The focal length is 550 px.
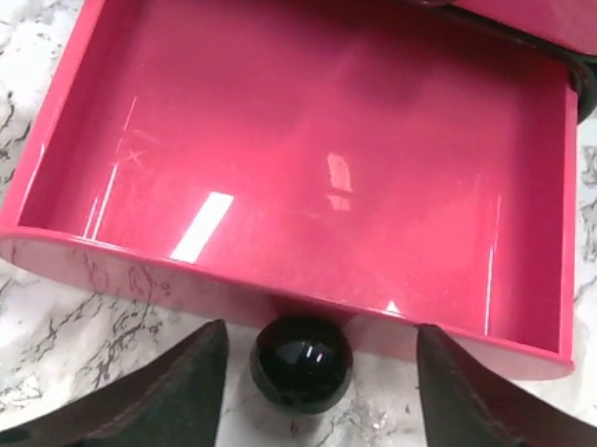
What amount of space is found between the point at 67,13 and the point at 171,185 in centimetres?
8.4

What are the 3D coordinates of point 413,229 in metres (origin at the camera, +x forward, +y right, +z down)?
(0.208, 0.044, 0.002)

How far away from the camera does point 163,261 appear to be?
13.8 cm

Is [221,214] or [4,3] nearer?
[221,214]

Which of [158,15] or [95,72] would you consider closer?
[95,72]

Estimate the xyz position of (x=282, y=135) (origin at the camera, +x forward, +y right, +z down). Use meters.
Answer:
(0.209, -0.006, -0.033)

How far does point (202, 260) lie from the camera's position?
18.6 cm

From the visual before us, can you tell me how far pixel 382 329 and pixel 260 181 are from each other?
0.07 m

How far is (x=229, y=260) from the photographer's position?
0.618ft

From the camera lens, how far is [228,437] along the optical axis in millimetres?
169

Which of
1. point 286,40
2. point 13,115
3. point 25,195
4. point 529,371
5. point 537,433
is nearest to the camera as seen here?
point 537,433

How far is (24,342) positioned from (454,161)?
167 millimetres

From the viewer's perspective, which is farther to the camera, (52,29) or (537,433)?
(52,29)

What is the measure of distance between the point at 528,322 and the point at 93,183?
15.6cm

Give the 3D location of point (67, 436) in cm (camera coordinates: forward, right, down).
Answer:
(7.6, -3.2, 2.9)

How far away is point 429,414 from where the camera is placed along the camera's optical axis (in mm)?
120

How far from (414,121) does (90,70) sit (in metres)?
0.12

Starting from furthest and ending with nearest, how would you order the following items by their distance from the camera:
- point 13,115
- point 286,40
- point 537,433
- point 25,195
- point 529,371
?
1. point 286,40
2. point 13,115
3. point 529,371
4. point 25,195
5. point 537,433

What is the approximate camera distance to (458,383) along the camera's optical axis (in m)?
0.10

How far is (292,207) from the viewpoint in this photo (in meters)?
0.20

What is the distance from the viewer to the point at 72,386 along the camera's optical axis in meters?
0.17

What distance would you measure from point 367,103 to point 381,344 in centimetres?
9.9

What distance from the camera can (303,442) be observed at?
0.17 m
